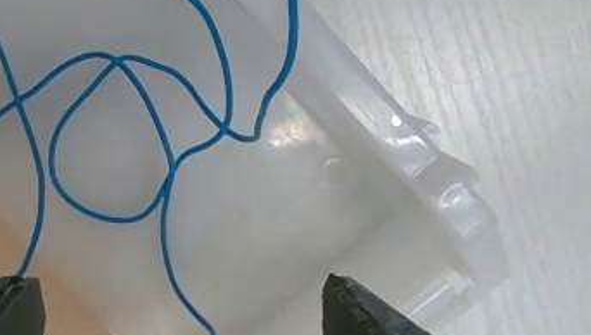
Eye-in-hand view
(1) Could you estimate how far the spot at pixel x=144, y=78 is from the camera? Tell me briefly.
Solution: The z-distance from the camera to the spot at pixel x=144, y=78 is 9.4 inches.
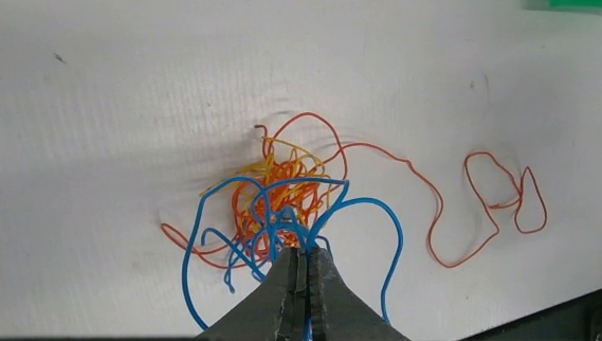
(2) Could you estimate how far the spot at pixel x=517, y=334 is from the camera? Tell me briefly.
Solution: The z-distance from the camera to the spot at pixel x=517, y=334 is 17.8 inches.
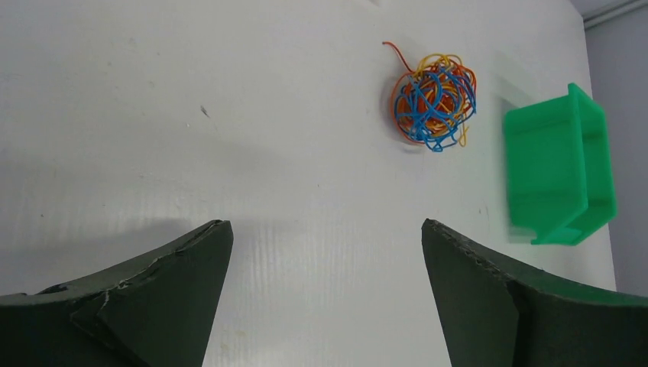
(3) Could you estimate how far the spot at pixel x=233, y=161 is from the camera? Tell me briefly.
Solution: The z-distance from the camera to the spot at pixel x=233, y=161 is 7.9 inches.
